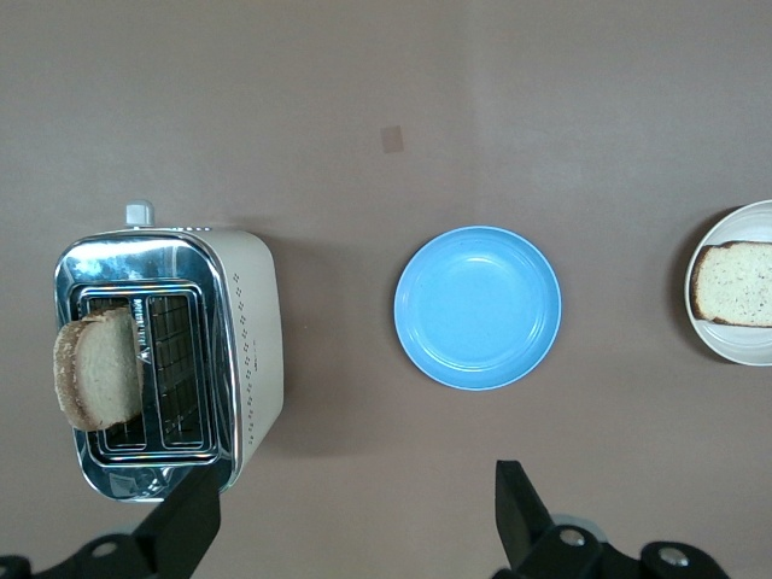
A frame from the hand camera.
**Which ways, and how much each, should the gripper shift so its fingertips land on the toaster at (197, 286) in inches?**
6.1in left, 1.9in up and 9.4in forward, relative to the hand.

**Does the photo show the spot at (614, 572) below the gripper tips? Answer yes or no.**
Yes.

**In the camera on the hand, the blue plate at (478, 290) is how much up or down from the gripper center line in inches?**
About 1.3in up.

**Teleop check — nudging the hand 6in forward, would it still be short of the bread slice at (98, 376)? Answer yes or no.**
yes

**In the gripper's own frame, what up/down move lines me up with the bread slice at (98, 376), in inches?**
In the gripper's frame, the vertical correction needed to align with the bread slice at (98, 376) is 1.0in down.

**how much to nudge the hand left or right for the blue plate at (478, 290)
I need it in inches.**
Approximately 4.6in right.

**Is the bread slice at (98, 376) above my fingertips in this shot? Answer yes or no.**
Yes.

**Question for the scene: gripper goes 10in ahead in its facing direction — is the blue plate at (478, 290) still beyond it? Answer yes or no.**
yes

